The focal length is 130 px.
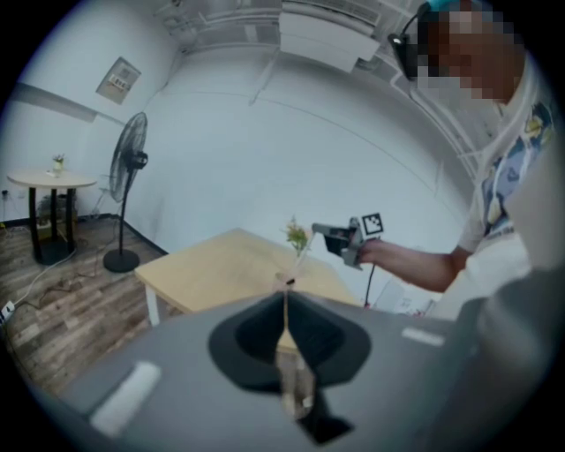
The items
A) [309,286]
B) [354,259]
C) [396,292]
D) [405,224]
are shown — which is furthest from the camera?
[405,224]

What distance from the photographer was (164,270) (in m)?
0.345

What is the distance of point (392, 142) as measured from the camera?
1152 millimetres

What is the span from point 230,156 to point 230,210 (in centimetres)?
55.7

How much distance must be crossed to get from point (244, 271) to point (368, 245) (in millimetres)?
510

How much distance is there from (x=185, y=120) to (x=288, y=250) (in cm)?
198.2

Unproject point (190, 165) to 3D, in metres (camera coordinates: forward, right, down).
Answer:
(1.237, -1.047, -0.672)

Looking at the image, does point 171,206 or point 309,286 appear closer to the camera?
point 309,286

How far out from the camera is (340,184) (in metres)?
1.221

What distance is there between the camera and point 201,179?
4.107ft

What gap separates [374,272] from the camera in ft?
4.256

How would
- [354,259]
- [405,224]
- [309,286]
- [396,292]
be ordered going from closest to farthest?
[354,259] < [309,286] < [396,292] < [405,224]

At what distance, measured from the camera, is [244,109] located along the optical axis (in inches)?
45.54

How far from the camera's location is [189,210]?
1.290 meters

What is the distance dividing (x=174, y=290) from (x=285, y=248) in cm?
97.1

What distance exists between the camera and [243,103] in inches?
45.22

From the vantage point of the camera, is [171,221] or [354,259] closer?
[354,259]

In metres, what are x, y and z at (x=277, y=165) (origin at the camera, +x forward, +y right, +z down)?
(1.219, -0.060, -0.580)

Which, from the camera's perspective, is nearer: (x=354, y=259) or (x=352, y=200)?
(x=354, y=259)

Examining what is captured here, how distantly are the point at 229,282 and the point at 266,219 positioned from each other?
0.857m

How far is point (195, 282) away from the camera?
379 mm

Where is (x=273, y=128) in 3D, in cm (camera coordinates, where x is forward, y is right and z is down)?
(117.9, -10.8, -99.1)

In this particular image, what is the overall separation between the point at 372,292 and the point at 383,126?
198.7 cm
